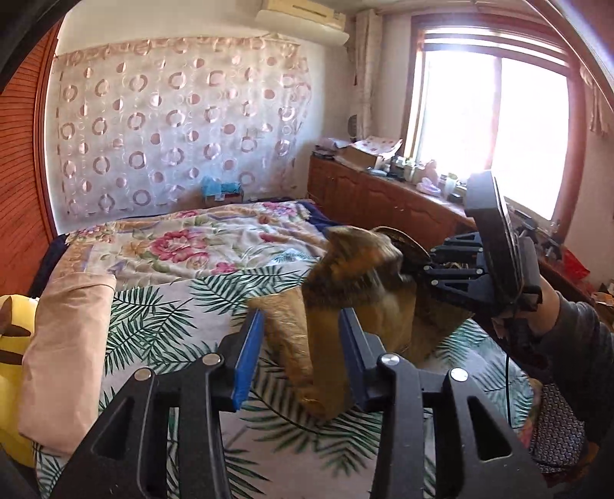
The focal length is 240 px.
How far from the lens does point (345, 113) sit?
208.5cm

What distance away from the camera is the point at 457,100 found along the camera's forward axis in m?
1.225

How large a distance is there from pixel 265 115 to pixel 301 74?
53.5 centimetres

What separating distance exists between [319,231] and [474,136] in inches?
55.61

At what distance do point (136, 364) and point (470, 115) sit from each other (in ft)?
6.962

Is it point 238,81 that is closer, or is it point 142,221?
point 142,221

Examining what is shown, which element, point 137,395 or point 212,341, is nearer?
point 137,395

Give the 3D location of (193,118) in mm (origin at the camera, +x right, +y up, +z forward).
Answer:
(-837, 1083, 1466)

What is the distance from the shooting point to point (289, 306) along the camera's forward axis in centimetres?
29.8

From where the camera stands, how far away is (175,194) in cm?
169.2

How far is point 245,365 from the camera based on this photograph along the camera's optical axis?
0.082 meters

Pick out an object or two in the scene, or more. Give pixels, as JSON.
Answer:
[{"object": "golden cloth", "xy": [345, 303]}]

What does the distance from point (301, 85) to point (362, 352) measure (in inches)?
90.36

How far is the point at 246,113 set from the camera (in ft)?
5.444

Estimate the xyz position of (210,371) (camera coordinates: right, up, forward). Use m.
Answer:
(-0.031, -0.038, 0.070)

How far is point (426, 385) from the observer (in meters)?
0.065

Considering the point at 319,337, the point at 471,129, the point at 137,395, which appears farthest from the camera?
the point at 471,129

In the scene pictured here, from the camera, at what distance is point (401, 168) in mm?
1713
